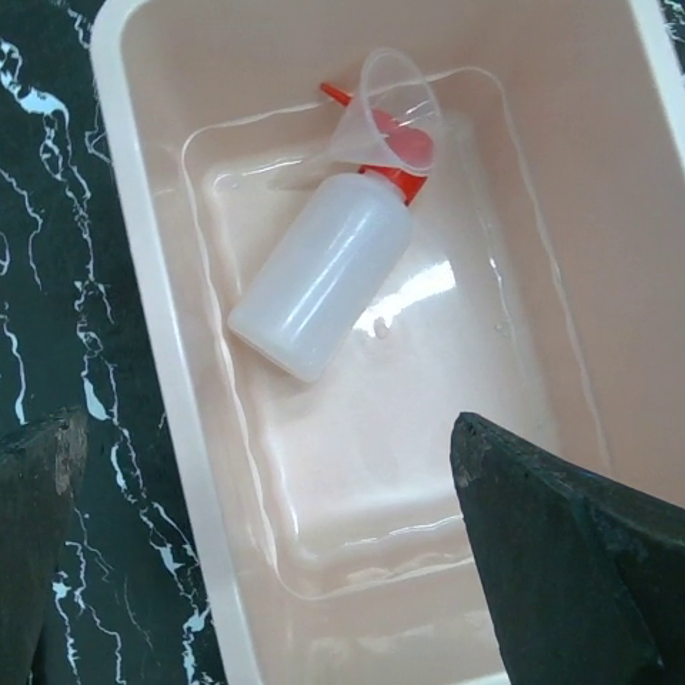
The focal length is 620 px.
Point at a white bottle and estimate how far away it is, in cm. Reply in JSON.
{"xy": [343, 246], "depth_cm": 32.1}
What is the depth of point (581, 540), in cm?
8.7
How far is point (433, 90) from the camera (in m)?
0.343
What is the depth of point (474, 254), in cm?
36.4
